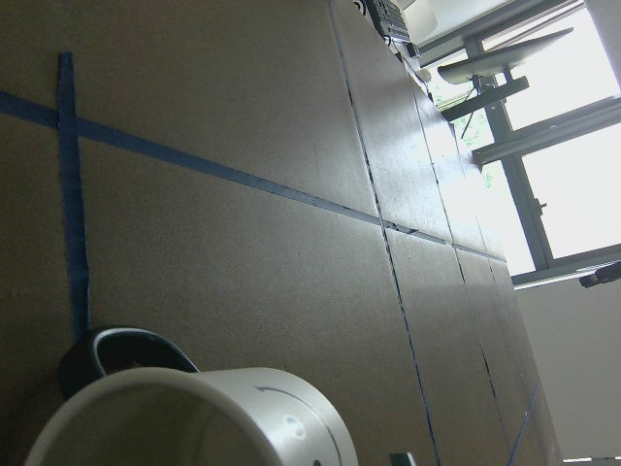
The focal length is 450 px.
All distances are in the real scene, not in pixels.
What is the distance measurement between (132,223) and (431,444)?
413 millimetres

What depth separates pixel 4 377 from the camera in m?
0.158

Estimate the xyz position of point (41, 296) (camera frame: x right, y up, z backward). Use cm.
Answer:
(-10.6, -2.4, -17.7)

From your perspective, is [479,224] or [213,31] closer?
[213,31]

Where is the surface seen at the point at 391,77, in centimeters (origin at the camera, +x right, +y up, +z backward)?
(14.7, 29.0, -82.6)

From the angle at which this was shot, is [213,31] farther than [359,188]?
No

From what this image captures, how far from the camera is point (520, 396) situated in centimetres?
104.1

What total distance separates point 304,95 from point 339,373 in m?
0.270

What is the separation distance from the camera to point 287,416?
0.535 ft

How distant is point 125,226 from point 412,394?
0.371 m

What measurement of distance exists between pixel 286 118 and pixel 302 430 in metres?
0.301

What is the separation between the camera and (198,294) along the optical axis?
25.1cm

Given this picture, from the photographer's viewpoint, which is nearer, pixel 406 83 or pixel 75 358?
pixel 75 358

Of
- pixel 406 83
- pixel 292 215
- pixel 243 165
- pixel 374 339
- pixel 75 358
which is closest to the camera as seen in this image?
pixel 75 358

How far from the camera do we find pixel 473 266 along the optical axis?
98.5 cm

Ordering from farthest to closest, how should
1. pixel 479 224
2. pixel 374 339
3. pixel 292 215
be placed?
pixel 479 224
pixel 374 339
pixel 292 215

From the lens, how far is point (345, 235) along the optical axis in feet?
1.468

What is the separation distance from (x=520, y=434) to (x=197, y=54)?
0.945 meters

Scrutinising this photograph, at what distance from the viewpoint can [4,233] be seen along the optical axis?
0.172m

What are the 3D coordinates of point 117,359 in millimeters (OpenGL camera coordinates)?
(-82, -53, -192)

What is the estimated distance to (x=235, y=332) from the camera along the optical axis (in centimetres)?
26.9

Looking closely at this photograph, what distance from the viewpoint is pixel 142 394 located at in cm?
16.2

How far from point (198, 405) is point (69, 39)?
0.615ft
